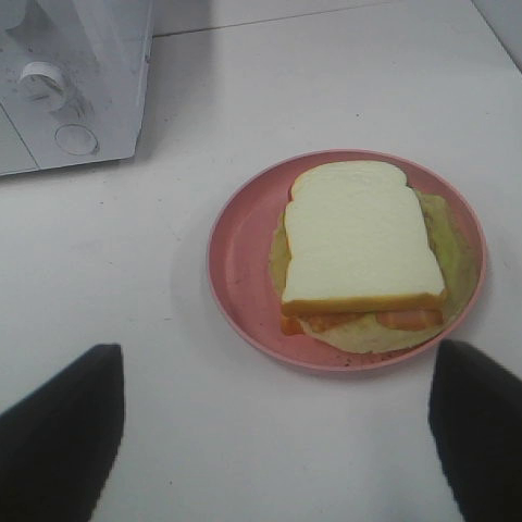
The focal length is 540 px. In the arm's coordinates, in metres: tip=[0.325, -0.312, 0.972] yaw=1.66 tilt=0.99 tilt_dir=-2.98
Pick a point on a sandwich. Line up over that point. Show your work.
Sandwich: pixel (359, 234)
Spot straight below the gripper: below the image
Gap right in the image ≈ 0.044 m
Gap up in the image ≈ 0.186 m
Image right, in the arm's axes = (cos(yaw), sin(yaw)) = (cos(1.66), sin(1.66)) = (-0.089, 0.996)
Image up, in the arm's axes = (-sin(yaw), cos(yaw)) = (-0.996, -0.089)
Move = gap right * image right + gap up * image up = 0.044 * (-0.089, 0.996) + 0.186 * (-0.996, -0.089) = (-0.189, 0.027) m
Target = tip + move = (0.325, -0.312) + (-0.189, 0.027) = (0.136, -0.285) m
Length of the move = sqrt((-0.189)^2 + 0.027^2) = 0.191 m
Already lined up (within 0.02 m)? 0.191 >= 0.02, so no
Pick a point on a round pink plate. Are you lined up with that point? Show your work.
Round pink plate: pixel (236, 256)
Spot straight below the gripper: below the image
Gap right in the image ≈ -0.053 m
Gap up in the image ≈ 0.204 m
Image right, in the arm's axes = (cos(yaw), sin(yaw)) = (cos(1.66), sin(1.66)) = (-0.089, 0.996)
Image up, in the arm's axes = (-sin(yaw), cos(yaw)) = (-0.996, -0.089)
Move = gap right * image right + gap up * image up = -0.053 * (-0.089, 0.996) + 0.204 * (-0.996, -0.089) = (-0.198, -0.071) m
Target = tip + move = (0.325, -0.312) + (-0.198, -0.071) = (0.127, -0.383) m
Length of the move = sqrt((-0.198)^2 + (-0.071)^2) = 0.210 m
Lined up (within 0.02 m)? 0.210 >= 0.02, so no
